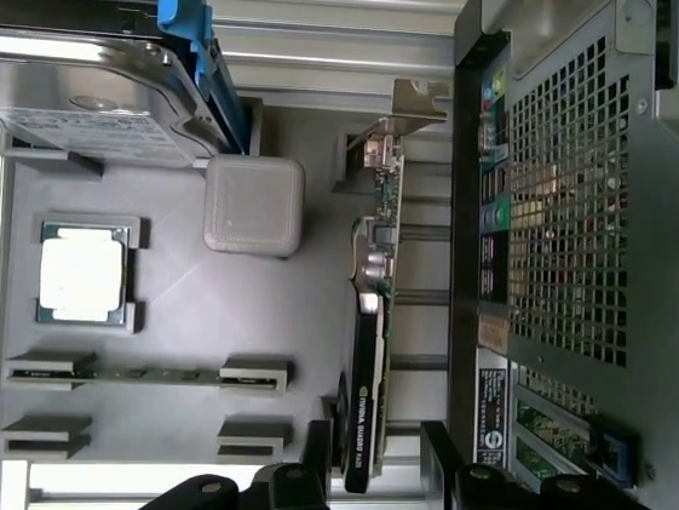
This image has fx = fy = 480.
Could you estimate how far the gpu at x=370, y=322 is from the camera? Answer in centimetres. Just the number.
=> 20.0
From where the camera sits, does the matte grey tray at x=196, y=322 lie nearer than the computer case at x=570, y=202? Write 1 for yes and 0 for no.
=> 0
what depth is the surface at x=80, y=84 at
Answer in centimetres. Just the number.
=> 14.8
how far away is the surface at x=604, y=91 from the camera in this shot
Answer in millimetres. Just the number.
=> 160
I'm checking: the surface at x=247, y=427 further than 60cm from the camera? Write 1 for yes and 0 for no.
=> 0
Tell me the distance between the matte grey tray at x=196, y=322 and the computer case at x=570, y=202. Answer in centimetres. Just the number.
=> 20.1
